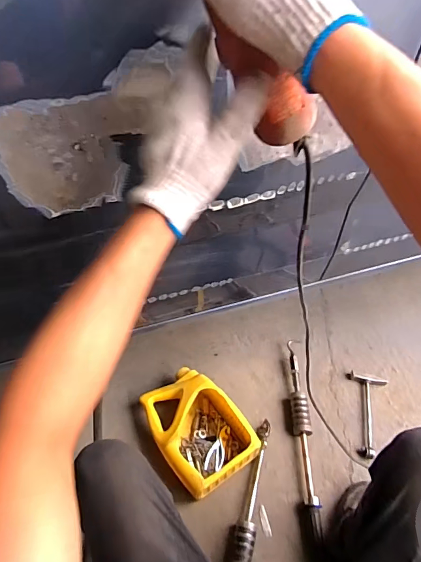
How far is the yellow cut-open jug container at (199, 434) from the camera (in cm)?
99.1
